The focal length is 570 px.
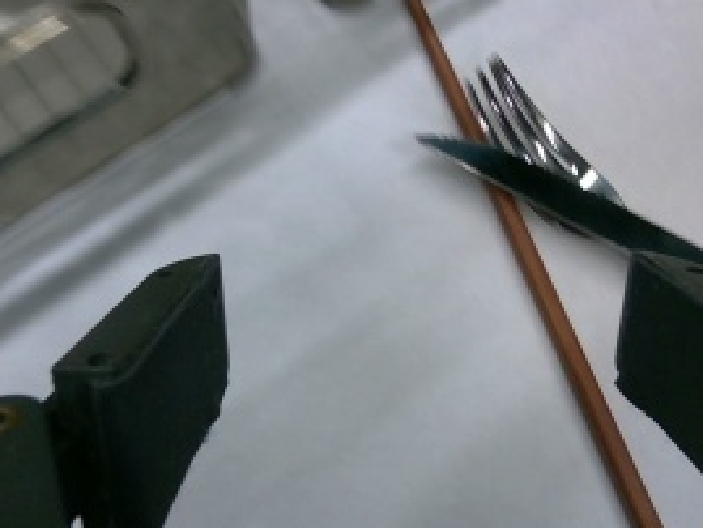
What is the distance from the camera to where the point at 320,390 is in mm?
156

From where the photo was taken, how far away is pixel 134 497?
0.07 meters

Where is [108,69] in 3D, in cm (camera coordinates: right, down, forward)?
(-5.5, -4.4, 12.9)

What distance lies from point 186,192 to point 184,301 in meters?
0.09

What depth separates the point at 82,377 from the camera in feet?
0.21

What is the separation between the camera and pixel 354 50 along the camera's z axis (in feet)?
0.58

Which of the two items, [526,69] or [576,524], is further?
[526,69]

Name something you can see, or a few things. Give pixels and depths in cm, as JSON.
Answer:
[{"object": "chopstick", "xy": [537, 288], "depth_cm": 16.3}]

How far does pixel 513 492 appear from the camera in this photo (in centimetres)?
15.3

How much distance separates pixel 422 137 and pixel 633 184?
0.07m

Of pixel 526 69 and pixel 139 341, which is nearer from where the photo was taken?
pixel 139 341

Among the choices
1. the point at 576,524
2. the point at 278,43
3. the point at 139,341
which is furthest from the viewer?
the point at 278,43

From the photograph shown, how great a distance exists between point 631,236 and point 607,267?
0.041 ft

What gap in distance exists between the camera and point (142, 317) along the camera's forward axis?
7.5cm

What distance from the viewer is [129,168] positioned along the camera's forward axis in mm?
166

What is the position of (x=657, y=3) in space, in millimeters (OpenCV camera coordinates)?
(105, -89, 186)

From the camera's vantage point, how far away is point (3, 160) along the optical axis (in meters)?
0.13

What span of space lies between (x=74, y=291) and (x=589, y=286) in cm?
14.7
